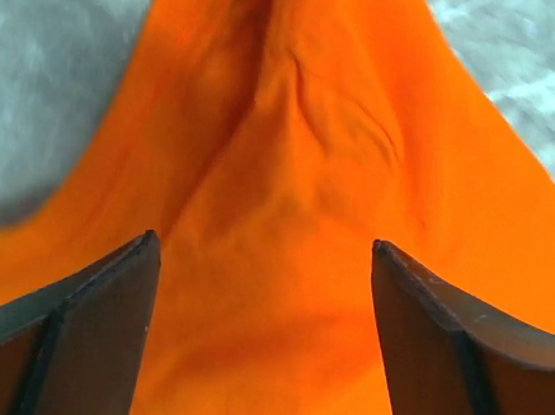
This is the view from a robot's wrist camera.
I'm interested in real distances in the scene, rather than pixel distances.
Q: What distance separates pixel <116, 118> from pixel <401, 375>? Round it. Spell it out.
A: thirteen centimetres
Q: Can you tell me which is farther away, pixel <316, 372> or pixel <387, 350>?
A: pixel <316, 372>
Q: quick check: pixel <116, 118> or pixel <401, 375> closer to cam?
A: pixel <401, 375>
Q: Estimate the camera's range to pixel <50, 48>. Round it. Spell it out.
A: sixteen centimetres
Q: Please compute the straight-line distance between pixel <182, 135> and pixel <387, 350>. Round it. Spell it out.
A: eleven centimetres
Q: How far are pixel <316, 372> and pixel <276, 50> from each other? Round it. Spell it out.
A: fifteen centimetres
